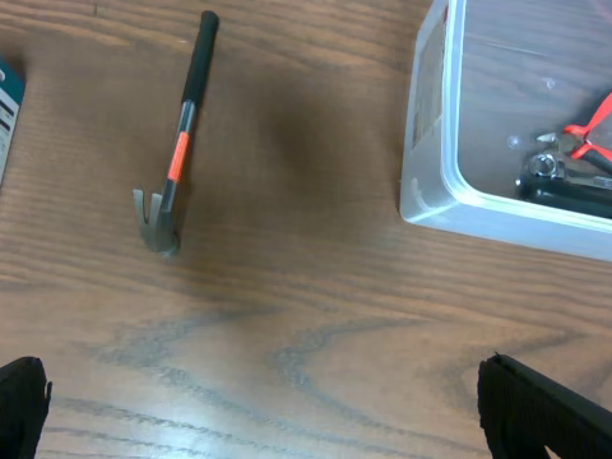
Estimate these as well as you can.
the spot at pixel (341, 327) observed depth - 280 mm
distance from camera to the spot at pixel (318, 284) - 284 mm
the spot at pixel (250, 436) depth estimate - 257 mm
